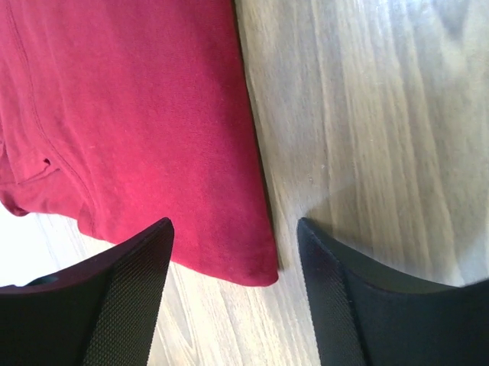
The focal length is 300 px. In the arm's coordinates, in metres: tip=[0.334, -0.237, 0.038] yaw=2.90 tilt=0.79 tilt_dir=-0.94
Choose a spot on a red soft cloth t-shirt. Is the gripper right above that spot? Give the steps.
Red soft cloth t-shirt: pixel (126, 125)
Where the gripper would land: (249, 214)
Offset right in the image ≈ -0.090 m
Offset up in the image ≈ 0.039 m
Image right, in the arm's axes = (cos(yaw), sin(yaw)) = (cos(2.90), sin(2.90)) = (-0.971, 0.239)
Image up, in the arm's axes = (-sin(yaw), cos(yaw)) = (-0.239, -0.971)
Move = offset right * image right + offset up * image up = -0.090 * (-0.971, 0.239) + 0.039 * (-0.239, -0.971) = (0.078, -0.059) m
Goal = tip + move = (0.334, -0.237) + (0.078, -0.059) = (0.412, -0.296) m
Length of the move = sqrt(0.078^2 + (-0.059)^2) = 0.098 m
Lined up (within 0.02 m)? 0.098 >= 0.02, so no
